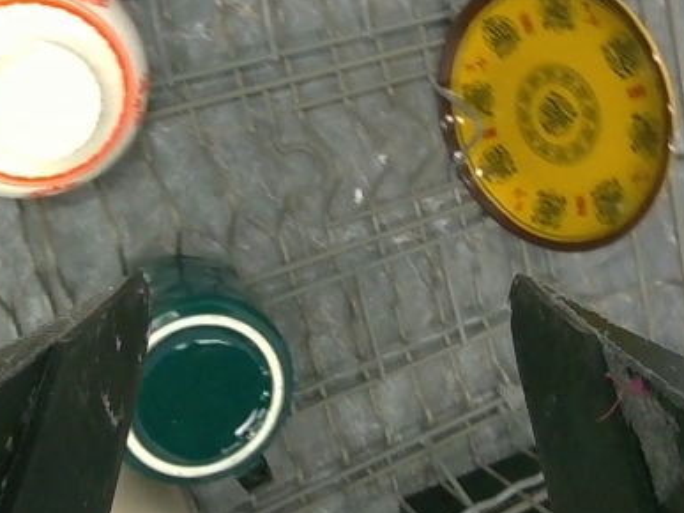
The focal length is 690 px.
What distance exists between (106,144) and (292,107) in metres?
0.118

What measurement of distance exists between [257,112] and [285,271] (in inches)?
3.58

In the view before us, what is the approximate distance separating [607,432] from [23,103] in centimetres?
24.8

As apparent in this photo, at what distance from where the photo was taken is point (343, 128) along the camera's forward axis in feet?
1.310

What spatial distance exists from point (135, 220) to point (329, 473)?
191 mm

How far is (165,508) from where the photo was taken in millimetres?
310

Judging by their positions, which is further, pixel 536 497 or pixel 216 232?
pixel 536 497

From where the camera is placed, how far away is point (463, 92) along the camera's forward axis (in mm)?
408

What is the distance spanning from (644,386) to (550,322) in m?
0.036

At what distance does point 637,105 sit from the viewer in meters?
0.325

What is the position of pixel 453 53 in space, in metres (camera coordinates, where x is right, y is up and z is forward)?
(0.065, 0.119, 0.397)

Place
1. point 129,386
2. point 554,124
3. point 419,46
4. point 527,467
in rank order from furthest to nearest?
point 527,467, point 419,46, point 554,124, point 129,386

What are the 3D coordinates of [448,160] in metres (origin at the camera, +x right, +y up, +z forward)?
(0.066, 0.061, 0.429)

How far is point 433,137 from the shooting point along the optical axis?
1.388ft

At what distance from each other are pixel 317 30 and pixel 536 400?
0.299 m

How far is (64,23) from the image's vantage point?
27.1 cm

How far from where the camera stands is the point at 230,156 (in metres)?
0.376

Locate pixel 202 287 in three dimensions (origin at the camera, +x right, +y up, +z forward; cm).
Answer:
(-6.1, -1.3, 30.5)

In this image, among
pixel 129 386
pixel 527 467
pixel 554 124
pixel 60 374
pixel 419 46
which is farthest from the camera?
pixel 527 467

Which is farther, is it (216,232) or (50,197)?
(216,232)

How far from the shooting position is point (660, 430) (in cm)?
8.3

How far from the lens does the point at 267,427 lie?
11.90 inches

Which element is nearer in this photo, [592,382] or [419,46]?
[592,382]
